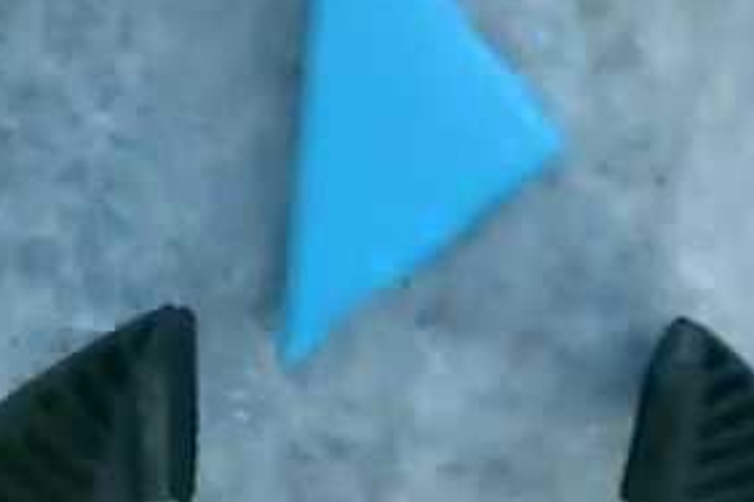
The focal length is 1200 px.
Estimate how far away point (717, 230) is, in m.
0.119
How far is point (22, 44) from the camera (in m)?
0.119
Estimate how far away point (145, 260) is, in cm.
12.1
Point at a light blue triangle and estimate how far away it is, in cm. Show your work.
Pixel: (423, 129)
Endpoints: (299, 109), (558, 132)
Apparent span = sqrt((558 - 299)^2 + (132 - 109)^2) = 260 px
Physical span: about 2.5 cm
Distance from the camera = focal length * physical span / apparent span = 1200 * 2.5 / 260 = 11.5 cm
